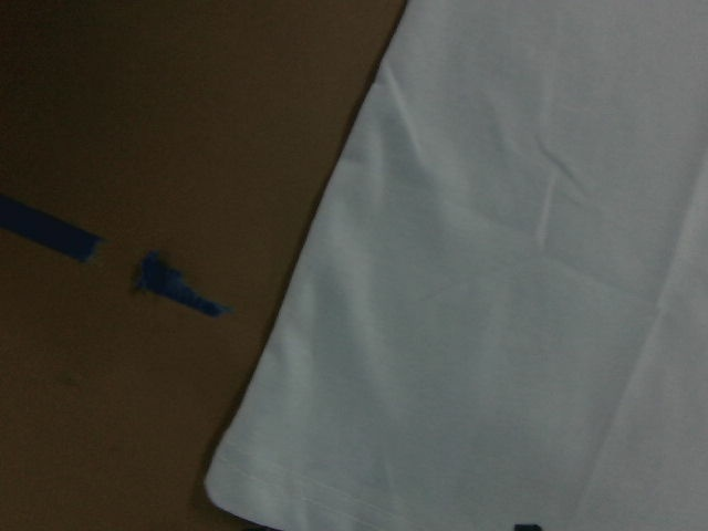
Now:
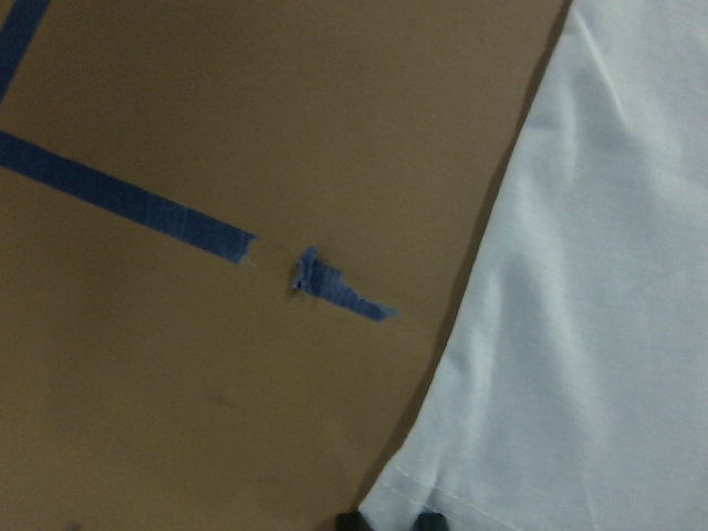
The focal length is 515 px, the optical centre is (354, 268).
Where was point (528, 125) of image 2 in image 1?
[343, 158]
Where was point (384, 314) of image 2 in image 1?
[219, 311]
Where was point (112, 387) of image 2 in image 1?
out of view
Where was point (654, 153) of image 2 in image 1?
[447, 186]
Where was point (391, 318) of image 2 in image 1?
[225, 314]
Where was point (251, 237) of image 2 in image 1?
[97, 239]
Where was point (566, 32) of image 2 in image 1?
[377, 81]
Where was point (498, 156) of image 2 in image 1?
[320, 183]
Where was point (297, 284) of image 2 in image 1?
[139, 282]
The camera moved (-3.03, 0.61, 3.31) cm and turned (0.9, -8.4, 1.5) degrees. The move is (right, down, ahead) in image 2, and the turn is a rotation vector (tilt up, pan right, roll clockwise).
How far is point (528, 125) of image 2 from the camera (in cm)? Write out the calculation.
In image 1: (343, 158)
Lens distortion: small
Corrected for the turn = (343, 158) rotated by (-0.9, 8.4, -1.5) degrees = (416, 165)
Shift in x = 416 - 528 = -112 px
Pixels from centre = 416 - 354 = 62 px
Depth = (focal length * move right - pixels from centre * move ahead) / shift = (515 * (-3.03) - 62 * 3.31) / (-112) = (-1560.45 - 205.22) / (-112) = -1765.67 / (-112) = 15.8 cm
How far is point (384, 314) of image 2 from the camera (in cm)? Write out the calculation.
In image 1: (219, 311)
Lens distortion: small
Corrected for the turn = (219, 311) rotated by (-0.9, 8.4, -1.5) degrees = (298, 320)
Shift in x = 298 - 384 = -86 px
Pixels from centre = 298 - 354 = -56 px
Depth = (focal length * move right - pixels from centre * move ahead) / shift = (515 * (-3.03) - (-56) * 3.31) / (-86) = (-1560.45 - (-185.36)) / (-86) = -1375.09 / (-86) = 16.0 cm
